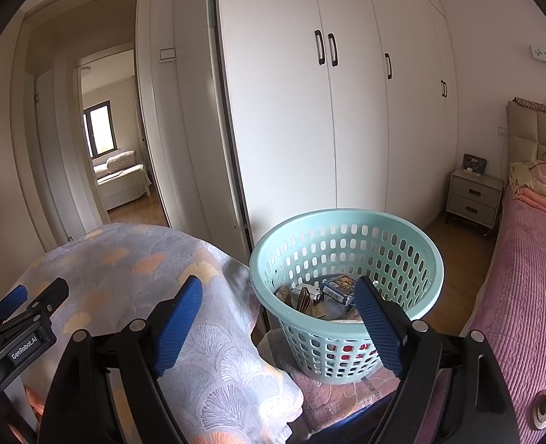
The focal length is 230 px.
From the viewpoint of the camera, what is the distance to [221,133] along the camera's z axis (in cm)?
53.7

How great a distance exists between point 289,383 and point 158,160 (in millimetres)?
1029

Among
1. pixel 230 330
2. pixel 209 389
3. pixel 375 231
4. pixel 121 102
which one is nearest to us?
pixel 209 389

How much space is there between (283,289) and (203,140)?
0.61 metres

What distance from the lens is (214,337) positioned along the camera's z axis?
184mm

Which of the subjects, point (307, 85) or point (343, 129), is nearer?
point (307, 85)

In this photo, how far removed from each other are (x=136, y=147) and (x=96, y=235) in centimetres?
486.0

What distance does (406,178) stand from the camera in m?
1.07

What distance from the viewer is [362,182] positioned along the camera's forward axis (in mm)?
863

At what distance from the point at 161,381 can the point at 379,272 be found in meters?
0.40

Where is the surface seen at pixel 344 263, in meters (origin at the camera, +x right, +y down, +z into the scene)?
(0.144, 0.083, 0.433)

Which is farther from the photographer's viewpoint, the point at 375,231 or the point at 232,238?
the point at 232,238

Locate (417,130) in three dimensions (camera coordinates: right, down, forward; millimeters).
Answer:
(813, -521, 1009)

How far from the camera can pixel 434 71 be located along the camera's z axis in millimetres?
971

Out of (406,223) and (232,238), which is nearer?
(406,223)

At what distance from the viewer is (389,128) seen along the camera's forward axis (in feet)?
2.82

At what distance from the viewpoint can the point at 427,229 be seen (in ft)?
4.82

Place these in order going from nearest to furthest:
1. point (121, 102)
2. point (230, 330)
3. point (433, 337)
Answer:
point (433, 337)
point (230, 330)
point (121, 102)

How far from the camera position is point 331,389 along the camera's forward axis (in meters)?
0.32

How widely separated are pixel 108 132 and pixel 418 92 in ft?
17.63

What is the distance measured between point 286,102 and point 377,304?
0.60 meters

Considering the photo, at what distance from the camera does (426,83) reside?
94.3 centimetres

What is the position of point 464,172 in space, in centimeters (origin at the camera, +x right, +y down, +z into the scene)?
(162.9, -42.1, 137.1)
